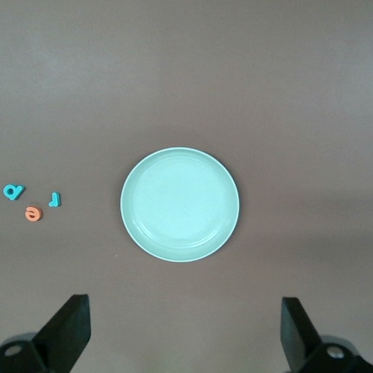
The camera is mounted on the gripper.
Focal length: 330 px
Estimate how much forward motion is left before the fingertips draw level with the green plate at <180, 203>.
Around 405 millimeters forward.
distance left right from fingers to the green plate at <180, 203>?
For the green plate at <180, 203>: 37 millimeters to the left.
